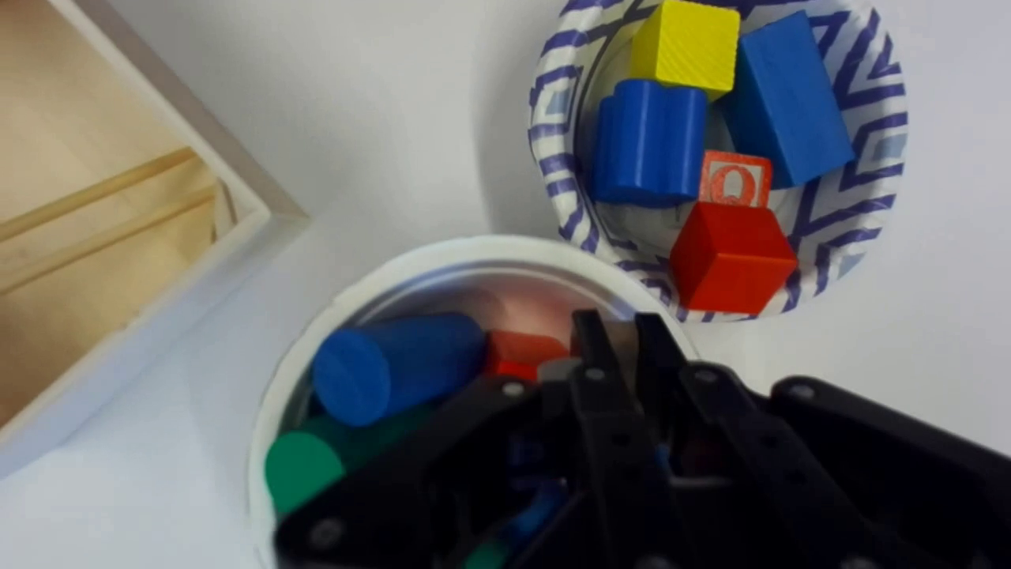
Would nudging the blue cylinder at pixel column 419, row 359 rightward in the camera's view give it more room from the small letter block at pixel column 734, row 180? No.
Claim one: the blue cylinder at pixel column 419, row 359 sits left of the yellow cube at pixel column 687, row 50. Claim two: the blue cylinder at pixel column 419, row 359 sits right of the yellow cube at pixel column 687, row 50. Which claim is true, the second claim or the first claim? The first claim.
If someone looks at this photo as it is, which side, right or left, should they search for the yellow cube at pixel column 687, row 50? Right.
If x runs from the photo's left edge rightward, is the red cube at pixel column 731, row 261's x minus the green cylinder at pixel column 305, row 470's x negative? No.
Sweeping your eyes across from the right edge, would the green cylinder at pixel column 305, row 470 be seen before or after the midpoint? After.
